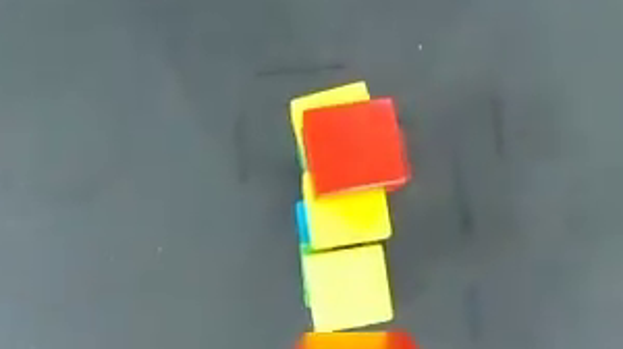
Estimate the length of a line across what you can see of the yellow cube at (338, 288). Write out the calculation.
Real size ≈ 3.0 cm
Endpoints: (309, 293), (387, 281)
Size in pixels = √((387 - 309)² + (293 - 281)²) = 79 px
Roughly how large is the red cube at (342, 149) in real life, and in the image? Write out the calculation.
Real size ≈ 3.1 cm
Endpoints: (306, 155), (401, 141)
Size in pixels = √((401 - 306)² + (155 - 141)²) = 96 px
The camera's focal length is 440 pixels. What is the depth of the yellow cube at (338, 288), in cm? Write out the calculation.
Depth = focal length · real size / size in pixels = 440 · 3.0 / 79 = 16.7 cm
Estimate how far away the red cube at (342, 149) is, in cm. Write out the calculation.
Depth = focal length · real size / size in pixels = 440 · 3.1 / 96 = 14.2 cm
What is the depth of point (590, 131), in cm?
29.0
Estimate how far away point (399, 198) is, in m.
0.263
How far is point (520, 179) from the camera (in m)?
0.277
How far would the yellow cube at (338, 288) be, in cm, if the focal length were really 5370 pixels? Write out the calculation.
Depth = focal length · real size / size in pixels = 5370 · 3.0 / 79 = 203.9 cm
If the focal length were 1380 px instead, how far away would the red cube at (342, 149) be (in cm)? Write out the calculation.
Depth = focal length · real size / size in pixels = 1380 · 3.1 / 96 = 44.6 cm
